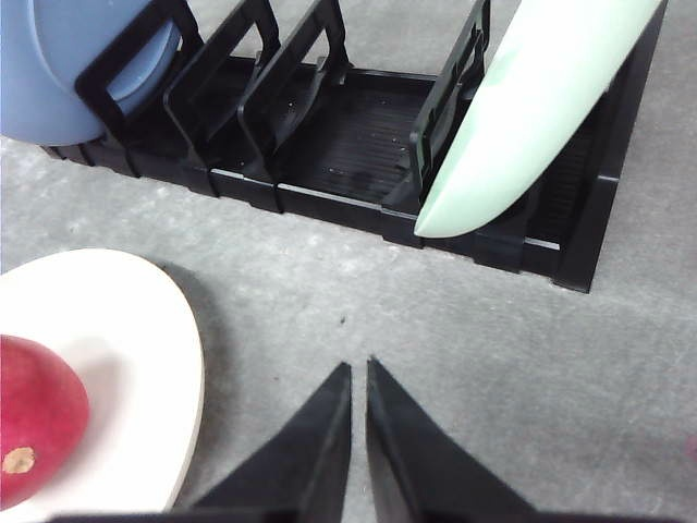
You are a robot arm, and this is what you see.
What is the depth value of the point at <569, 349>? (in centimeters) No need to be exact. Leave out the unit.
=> 22
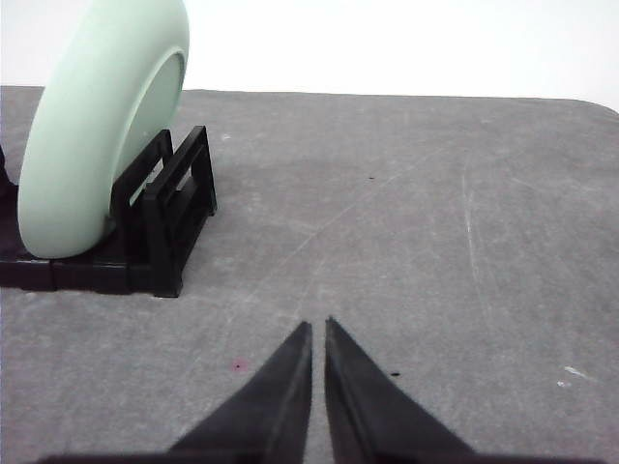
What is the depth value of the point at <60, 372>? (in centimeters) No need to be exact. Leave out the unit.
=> 25
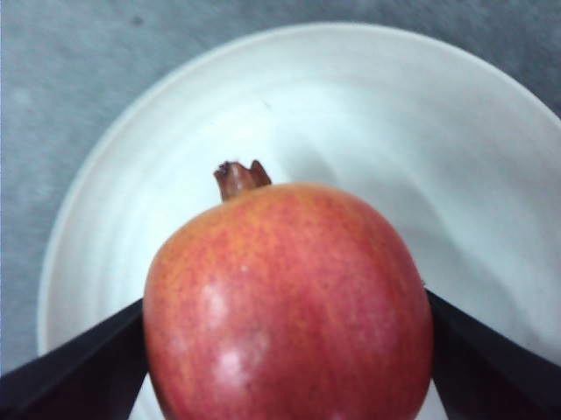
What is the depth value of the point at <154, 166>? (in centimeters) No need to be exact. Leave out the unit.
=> 17
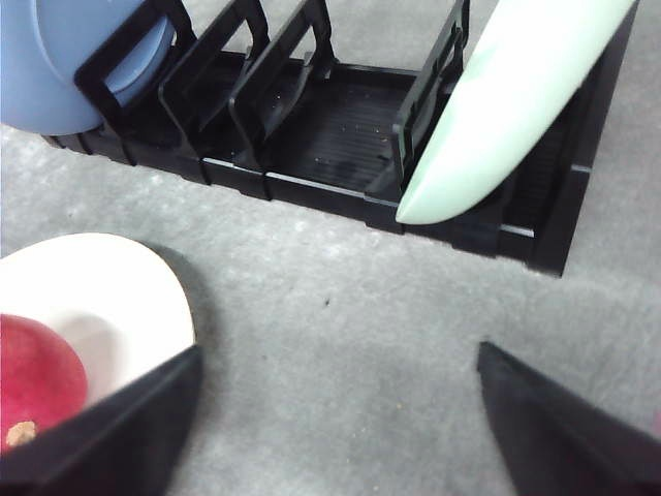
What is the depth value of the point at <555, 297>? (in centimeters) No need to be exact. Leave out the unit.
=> 23
